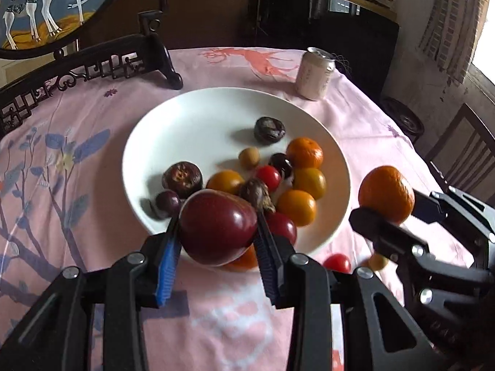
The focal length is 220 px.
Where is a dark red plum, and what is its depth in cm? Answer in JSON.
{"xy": [217, 227], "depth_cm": 9.4}
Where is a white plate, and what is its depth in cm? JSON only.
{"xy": [202, 111], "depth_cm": 30.4}
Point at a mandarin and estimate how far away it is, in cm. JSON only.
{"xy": [386, 193], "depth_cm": 9.7}
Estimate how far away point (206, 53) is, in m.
0.489
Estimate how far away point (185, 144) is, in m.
0.275
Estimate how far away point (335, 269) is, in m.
0.163
